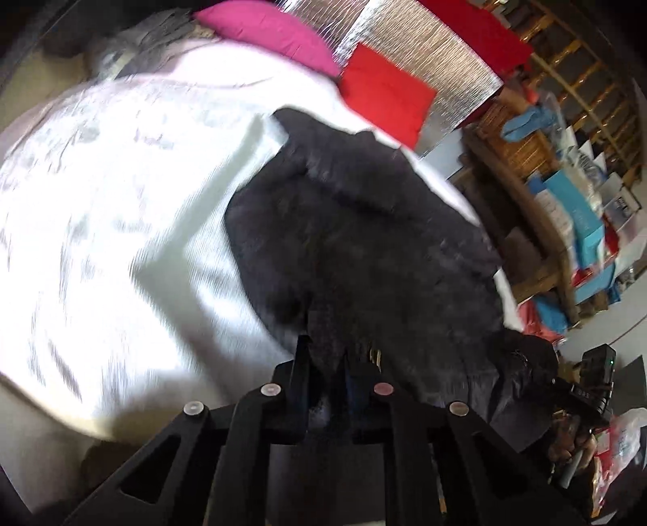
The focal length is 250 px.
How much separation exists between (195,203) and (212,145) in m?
0.12

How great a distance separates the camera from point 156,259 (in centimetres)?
16.8

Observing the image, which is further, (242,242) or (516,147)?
(516,147)

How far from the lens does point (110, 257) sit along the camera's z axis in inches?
5.80

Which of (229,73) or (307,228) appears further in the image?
(229,73)

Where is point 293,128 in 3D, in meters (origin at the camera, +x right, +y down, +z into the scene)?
(-0.039, -0.210, 0.303)

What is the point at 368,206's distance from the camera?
1.015 ft

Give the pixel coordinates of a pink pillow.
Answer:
(275, 36)

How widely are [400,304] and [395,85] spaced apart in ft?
3.20

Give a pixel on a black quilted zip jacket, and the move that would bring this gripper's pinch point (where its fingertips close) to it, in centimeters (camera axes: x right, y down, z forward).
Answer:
(364,251), offset (4.7, -6.4, 13.7)

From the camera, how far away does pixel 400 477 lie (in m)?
0.04

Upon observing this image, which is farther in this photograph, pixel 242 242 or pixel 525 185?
pixel 525 185

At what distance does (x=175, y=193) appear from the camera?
20.7 cm

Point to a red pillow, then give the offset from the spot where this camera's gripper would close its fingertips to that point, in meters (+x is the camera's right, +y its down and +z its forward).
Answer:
[384,93], offset (0.245, -0.748, 0.613)

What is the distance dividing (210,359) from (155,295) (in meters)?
0.06

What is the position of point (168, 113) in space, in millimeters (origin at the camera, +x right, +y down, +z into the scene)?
(-233, -250, 263)

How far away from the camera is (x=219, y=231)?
0.688 ft

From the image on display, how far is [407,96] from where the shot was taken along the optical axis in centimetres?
77.6

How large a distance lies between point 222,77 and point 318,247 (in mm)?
522

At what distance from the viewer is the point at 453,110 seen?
0.89 metres

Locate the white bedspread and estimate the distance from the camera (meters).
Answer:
(121,242), 0.158 meters
